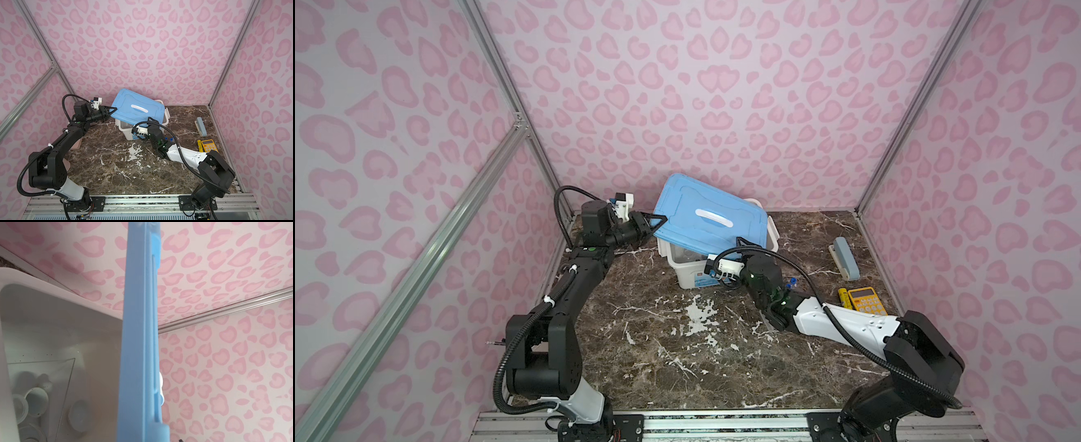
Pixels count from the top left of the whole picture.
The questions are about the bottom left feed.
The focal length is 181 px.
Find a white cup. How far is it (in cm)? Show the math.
Position in the image: (36, 402)
Endpoints: (34, 387), (39, 416)
Apparent size = √((39 - 34)² + (416 - 387)²) = 29 px
Real size ≈ 4.5 cm
Depth = focal length · real size / apparent size = 181 · 4.5 / 29 = 28.1 cm
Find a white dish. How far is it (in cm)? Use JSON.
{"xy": [78, 416], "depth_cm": 39.2}
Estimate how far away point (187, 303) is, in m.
0.716
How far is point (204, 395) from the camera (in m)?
0.826
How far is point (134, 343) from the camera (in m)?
0.077
